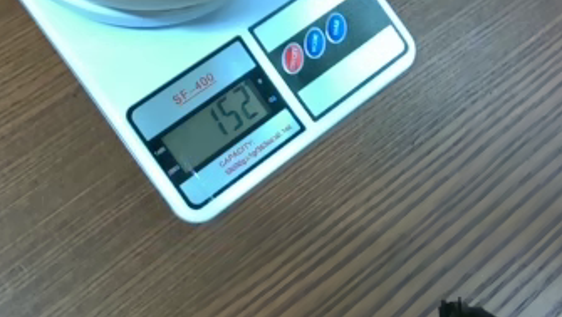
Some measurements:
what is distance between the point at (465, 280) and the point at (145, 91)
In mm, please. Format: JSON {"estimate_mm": 183}
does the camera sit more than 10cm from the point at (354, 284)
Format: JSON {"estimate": true}
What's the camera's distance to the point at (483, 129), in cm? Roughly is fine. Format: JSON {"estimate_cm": 31}
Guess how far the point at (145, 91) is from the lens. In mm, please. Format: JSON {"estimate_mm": 240}
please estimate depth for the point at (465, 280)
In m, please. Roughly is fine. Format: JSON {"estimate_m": 0.29}
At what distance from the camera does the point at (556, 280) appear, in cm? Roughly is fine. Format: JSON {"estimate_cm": 30}
